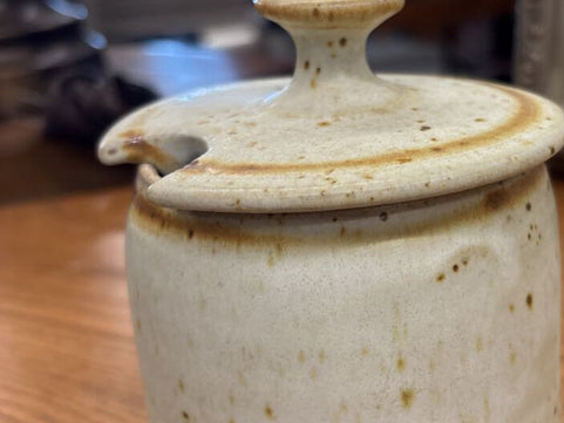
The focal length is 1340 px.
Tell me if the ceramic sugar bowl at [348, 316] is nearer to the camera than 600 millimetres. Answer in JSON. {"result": true}
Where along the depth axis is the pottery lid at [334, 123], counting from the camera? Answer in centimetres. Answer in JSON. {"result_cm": 26.3}
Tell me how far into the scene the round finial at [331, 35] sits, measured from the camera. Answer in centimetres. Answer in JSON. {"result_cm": 27.6}
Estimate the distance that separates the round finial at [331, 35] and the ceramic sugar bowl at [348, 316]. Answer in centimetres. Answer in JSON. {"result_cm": 6.4}
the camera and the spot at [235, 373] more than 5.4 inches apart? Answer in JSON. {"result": true}
